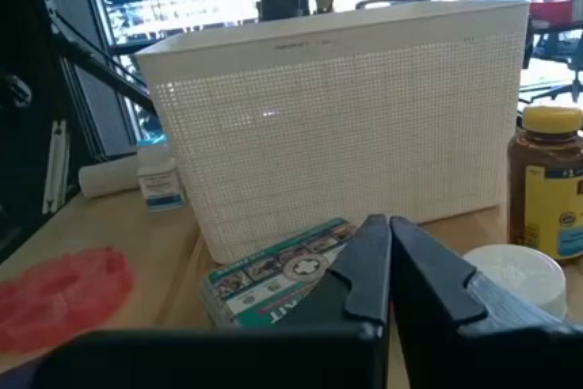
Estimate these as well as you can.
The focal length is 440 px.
**In a depth visualization where nearer surfaces are drawn brighter, which would appear brighter, the jar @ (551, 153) or the white cap @ (517, 266)?**
the white cap

**Would turning the camera right reduce the error in centring the jar?**
yes

**To tow the white cap @ (517, 266) further from the centre of the photo, which side of it should the rope be tied to, right or left?**
right

**Dragging both straight at the camera, does the white cap @ (517, 266) reach it after the jar?**
no

